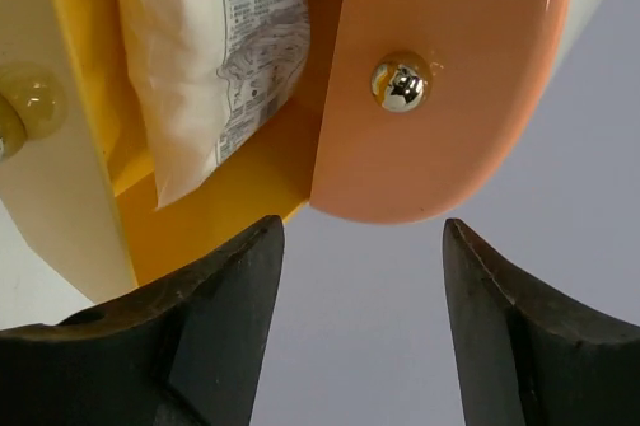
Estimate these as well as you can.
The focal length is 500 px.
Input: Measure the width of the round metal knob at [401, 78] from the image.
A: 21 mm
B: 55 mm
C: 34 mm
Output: A
